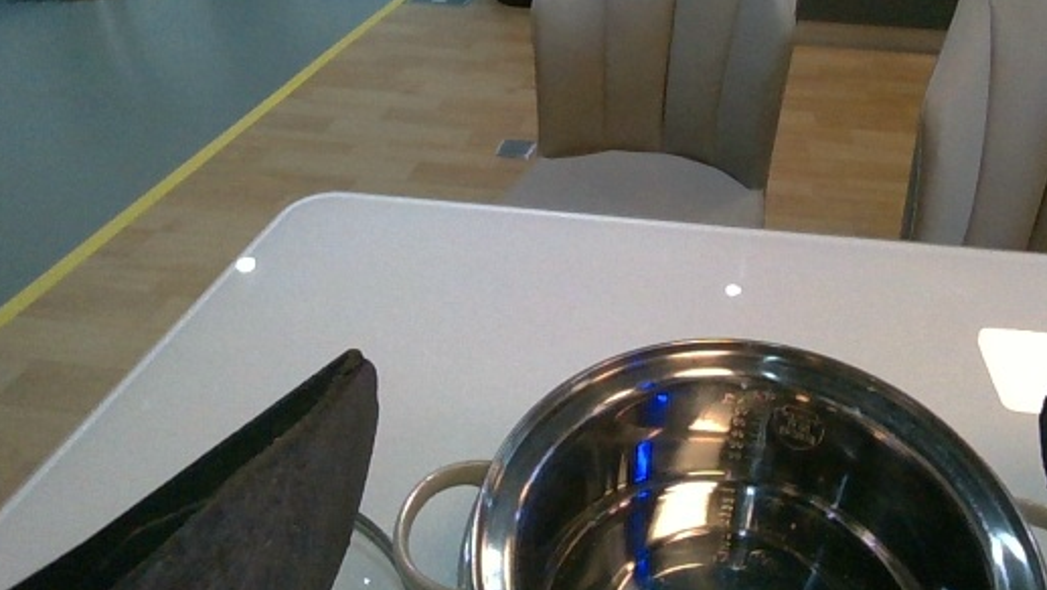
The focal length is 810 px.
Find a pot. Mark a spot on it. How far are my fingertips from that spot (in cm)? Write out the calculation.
Where the fingertips would meet: at (702, 387), depth: about 10.2 cm
Pot: at (756, 357), depth: about 42.8 cm
Ahead = object depth - fingertip depth = 42.8 - 10.2 = 32.6 cm
Right of the fingertips: about 5.7 cm
Down from the fingertips: about 5.3 cm
Distance = sqrt(ahead^2 + right^2 + down^2) = sqrt(32.6^2 + 5.7^2 + 5.3^2) = 33.5 cm
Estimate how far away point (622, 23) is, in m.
1.497
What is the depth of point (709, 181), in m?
1.500
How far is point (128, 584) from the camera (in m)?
0.062
